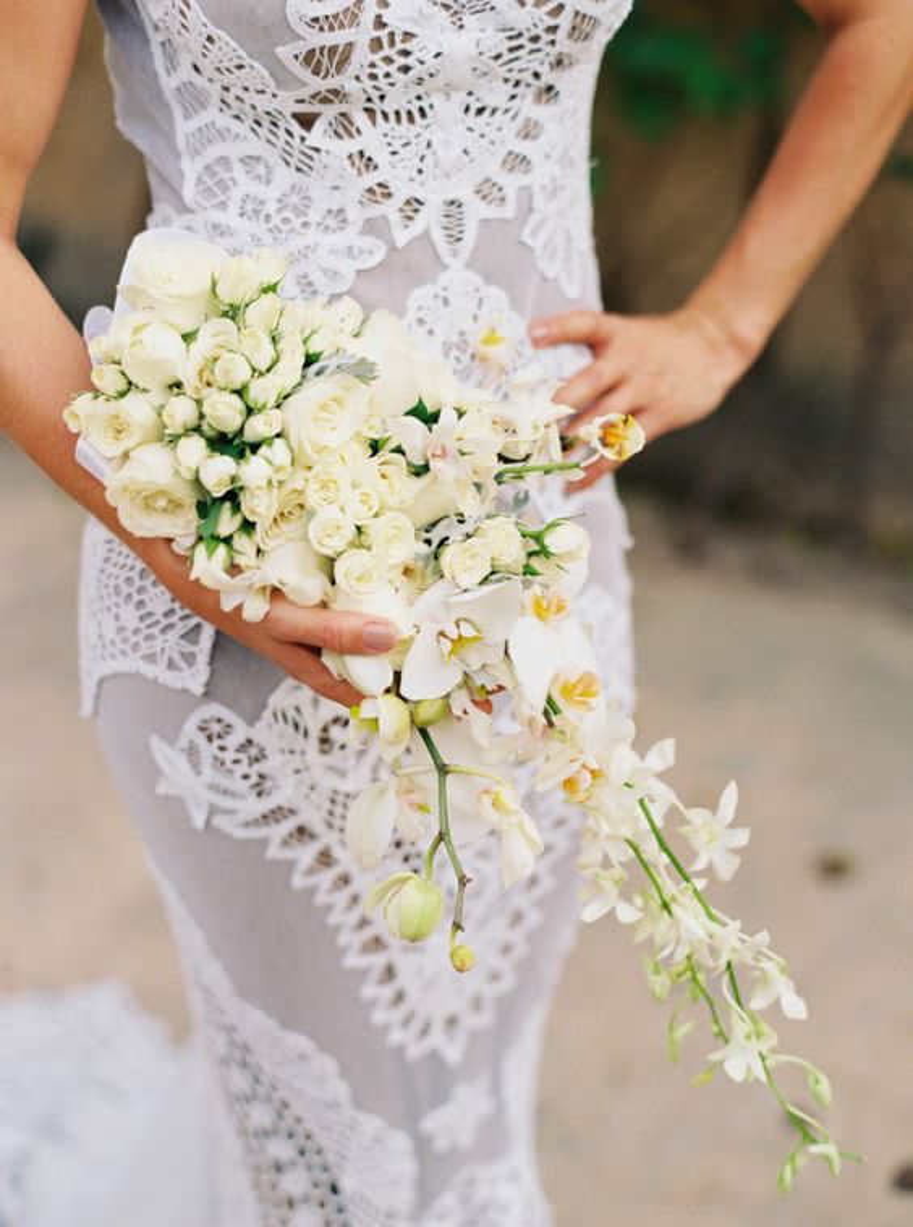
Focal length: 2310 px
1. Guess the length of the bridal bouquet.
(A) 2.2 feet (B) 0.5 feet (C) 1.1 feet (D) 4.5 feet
A
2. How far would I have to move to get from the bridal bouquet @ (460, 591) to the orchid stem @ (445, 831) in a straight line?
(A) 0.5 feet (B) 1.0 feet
A
